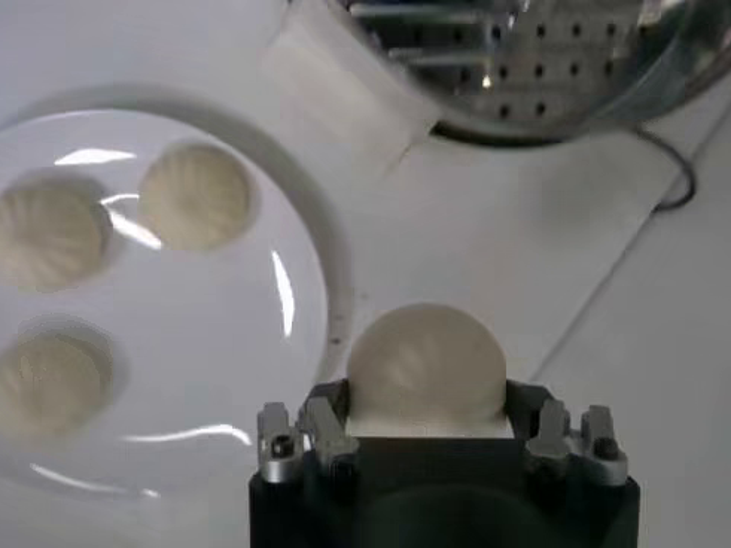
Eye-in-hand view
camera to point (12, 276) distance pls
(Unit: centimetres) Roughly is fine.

43 cm

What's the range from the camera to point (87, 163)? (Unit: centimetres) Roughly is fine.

42 cm

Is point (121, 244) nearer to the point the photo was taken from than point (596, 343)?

yep

